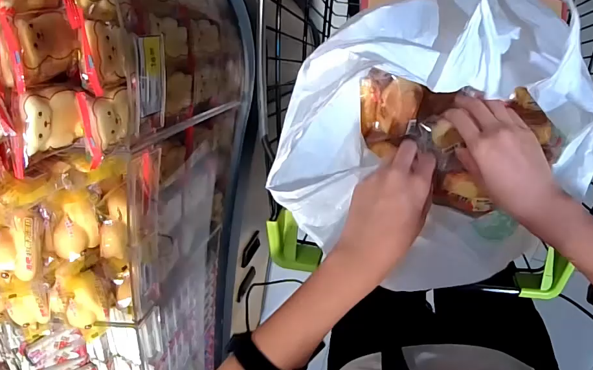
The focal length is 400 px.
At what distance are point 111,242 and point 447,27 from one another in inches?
16.30

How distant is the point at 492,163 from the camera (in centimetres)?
30.8

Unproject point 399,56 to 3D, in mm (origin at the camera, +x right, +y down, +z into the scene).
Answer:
(89, -118, 342)

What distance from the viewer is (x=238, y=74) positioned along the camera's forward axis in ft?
2.020

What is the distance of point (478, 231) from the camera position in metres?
0.411

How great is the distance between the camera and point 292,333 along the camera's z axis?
303 mm

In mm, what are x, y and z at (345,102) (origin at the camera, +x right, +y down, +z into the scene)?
(53, -92, 439)

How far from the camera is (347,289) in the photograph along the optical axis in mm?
312

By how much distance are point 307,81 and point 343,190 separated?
0.378 feet

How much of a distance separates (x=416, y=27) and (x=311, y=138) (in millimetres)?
158

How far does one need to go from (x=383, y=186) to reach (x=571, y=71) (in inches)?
7.71

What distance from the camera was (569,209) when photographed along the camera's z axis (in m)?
0.270

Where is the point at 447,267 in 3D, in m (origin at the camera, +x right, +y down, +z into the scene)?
(0.148, 0.083, 0.371)

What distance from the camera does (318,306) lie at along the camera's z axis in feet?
1.022

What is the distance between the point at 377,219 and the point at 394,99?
0.184 meters

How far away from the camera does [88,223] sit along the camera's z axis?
380mm

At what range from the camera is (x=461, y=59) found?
0.318 m
